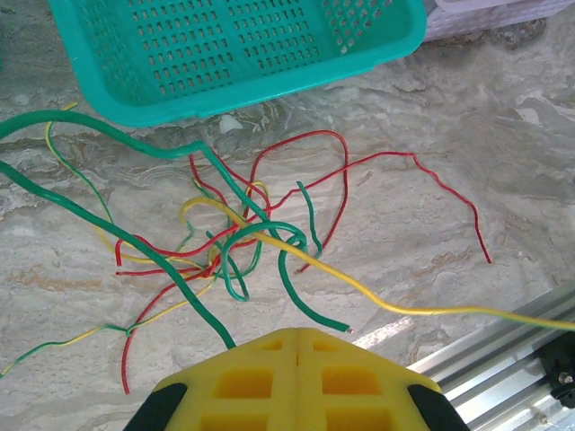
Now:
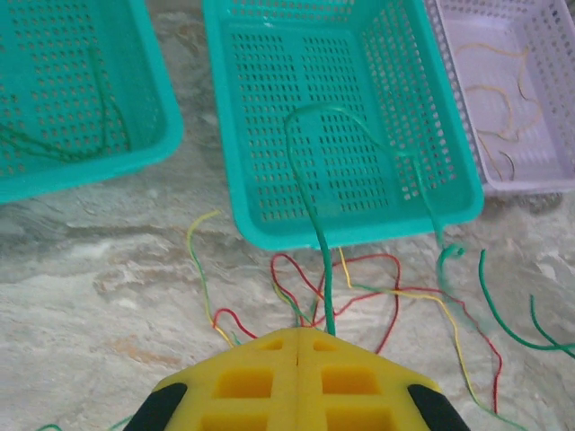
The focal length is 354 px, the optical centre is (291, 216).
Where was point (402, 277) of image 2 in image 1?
[352, 150]
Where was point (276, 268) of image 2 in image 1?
[196, 163]
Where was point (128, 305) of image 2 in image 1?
[23, 233]
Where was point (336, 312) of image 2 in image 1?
[276, 204]
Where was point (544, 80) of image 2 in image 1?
out of view
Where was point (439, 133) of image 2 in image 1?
out of view
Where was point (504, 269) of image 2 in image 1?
[476, 122]
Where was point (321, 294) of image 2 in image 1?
[253, 186]
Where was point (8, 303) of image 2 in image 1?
out of view
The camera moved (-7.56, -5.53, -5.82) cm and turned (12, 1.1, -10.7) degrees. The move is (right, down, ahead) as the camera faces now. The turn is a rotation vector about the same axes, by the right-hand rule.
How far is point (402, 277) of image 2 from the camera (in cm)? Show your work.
Same point in image 1: (352, 150)
Lens distortion: small
Without the rotation = (352, 150) rotated by (-12, -1.1, 10.7) degrees = (348, 236)
Disparity in x = 348 − 402 = -54 px
Pixels from centre = 348 − 291 = 57 px
Depth = (focal length × move right − pixels from centre × move ahead) / disparity = (354 × (-7.56) − 57 × (-5.82)) / (-54) = (-2676.24 − (-331.74)) / (-54) = -2344.5 / (-54) = 43.4 cm
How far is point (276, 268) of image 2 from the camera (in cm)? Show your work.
Same point in image 1: (196, 163)
Lens distortion: small
Without the rotation = (196, 163) rotated by (-12, -1.1, 10.7) degrees = (195, 220)
Disparity in x = 195 − 276 = -81 px
Pixels from centre = 195 − 291 = -96 px
Depth = (focal length × move right − pixels from centre × move ahead) / disparity = (354 × (-7.56) − (-96) × (-5.82)) / (-81) = (-2676.24 − 558.72) / (-81) = -3234.96 / (-81) = 39.9 cm
